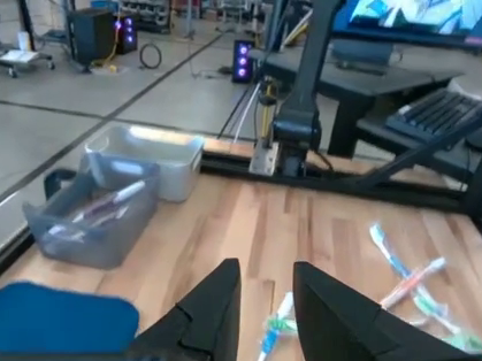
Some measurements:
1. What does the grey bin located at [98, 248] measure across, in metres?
0.161
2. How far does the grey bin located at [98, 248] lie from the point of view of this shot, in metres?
0.501
